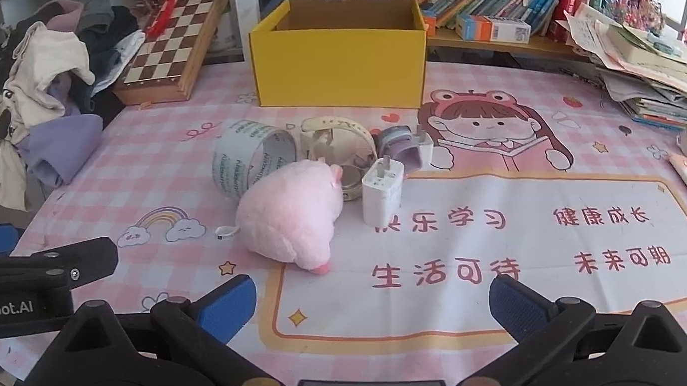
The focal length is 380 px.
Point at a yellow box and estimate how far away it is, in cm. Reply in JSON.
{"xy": [339, 68], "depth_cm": 48.7}
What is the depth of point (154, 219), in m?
0.358
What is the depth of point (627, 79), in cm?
52.4
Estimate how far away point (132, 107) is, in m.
0.554
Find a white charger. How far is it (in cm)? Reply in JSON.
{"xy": [381, 191], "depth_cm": 32.6}
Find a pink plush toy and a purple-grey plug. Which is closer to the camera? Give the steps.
Pink plush toy: at (289, 216), depth ≈ 27.6 cm
Purple-grey plug: at (406, 147), depth ≈ 36.4 cm
Compare the depths: 27.6 < 36.4
Closer: pink plush toy
